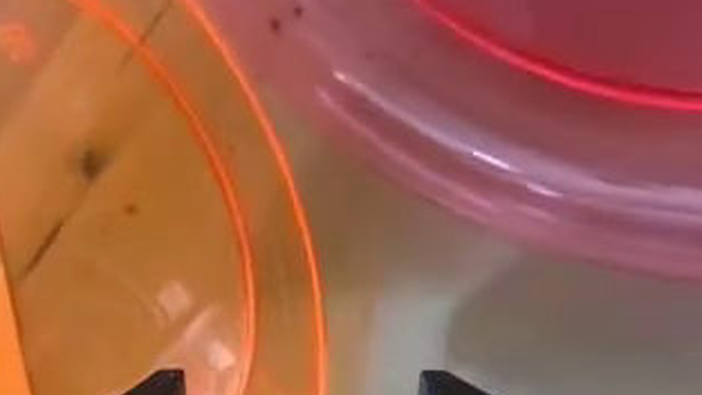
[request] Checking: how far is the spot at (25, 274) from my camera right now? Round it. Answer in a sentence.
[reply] The spot at (25, 274) has a depth from the camera of 14 centimeters.
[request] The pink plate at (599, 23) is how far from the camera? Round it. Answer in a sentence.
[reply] The estimated depth of the pink plate at (599, 23) from the camera is 10 centimeters.
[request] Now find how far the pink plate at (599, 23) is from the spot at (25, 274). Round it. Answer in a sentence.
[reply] The estimated distance from the pink plate at (599, 23) to the spot at (25, 274) is 11 centimeters.
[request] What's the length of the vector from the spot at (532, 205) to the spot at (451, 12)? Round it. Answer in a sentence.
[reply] Taking depth into account, the spot at (532, 205) and the spot at (451, 12) are 3 centimeters apart.
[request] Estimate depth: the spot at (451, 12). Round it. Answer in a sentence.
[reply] Looking through the camera, the spot at (451, 12) is about 10 centimeters away.
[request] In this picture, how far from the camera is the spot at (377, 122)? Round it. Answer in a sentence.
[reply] The depth of the spot at (377, 122) is 11 centimeters.
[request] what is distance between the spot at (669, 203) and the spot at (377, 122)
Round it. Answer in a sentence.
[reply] The real-world distance between the spot at (669, 203) and the spot at (377, 122) is approximately 4 centimeters.
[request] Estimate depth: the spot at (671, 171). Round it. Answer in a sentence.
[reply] The distance between the lens and the spot at (671, 171) is 10 centimeters.
